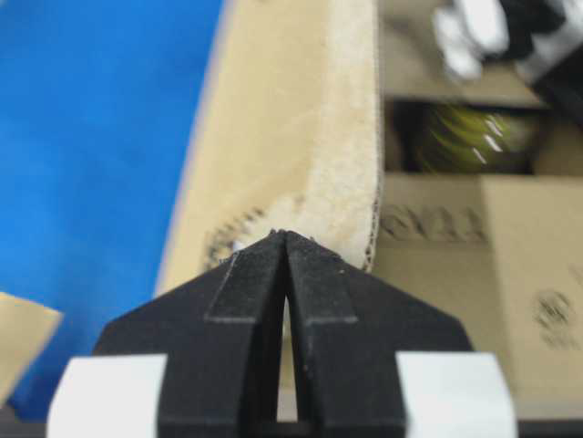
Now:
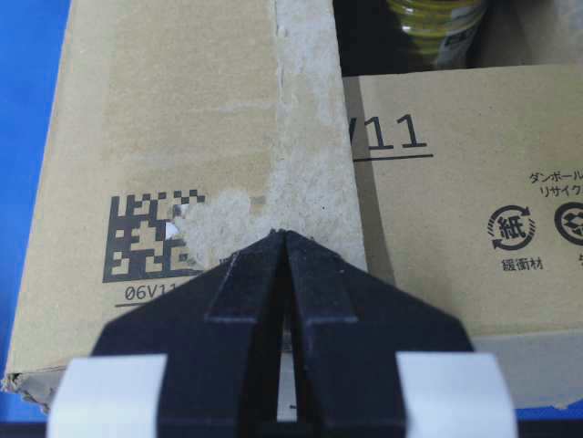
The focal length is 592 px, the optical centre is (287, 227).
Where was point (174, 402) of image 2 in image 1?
on the gripper
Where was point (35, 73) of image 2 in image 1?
[150, 151]
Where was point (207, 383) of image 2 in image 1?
on the gripper
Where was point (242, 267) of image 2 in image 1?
on the gripper
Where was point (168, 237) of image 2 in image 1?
hidden
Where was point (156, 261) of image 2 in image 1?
hidden
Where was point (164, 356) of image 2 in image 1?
on the gripper
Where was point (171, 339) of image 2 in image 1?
on the gripper
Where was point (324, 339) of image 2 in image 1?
on the gripper
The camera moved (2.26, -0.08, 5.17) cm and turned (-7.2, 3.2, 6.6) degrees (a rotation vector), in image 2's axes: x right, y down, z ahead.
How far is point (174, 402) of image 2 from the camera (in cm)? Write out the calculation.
Same point in image 1: it moves with the camera, so can't triangulate
Depth by eye ~ 6.6 cm
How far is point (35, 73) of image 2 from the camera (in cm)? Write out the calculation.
Same point in image 1: (150, 151)
Lens distortion: small
Without the rotation = (150, 151) rotated by (7.2, -3.2, -6.6) degrees = (99, 91)
Shift in x = 99 - 35 = 64 px
Pixels from centre = 99 - 287 = -188 px
Depth = (focal length * move right - pixels from centre * move ahead) / shift = (592 * 2.26 - (-188) * 5.17) / 64 = (1337.92 - (-971.96)) / 64 = 2309.88 / 64 = 36.1 cm
